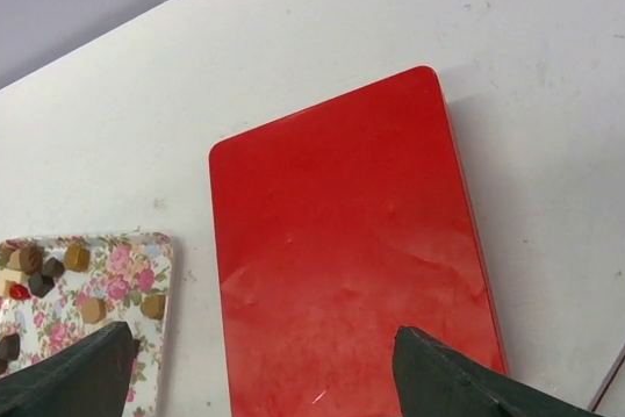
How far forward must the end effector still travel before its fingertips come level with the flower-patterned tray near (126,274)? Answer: around 0.272 meters
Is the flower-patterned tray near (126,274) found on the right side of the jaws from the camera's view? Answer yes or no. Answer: no
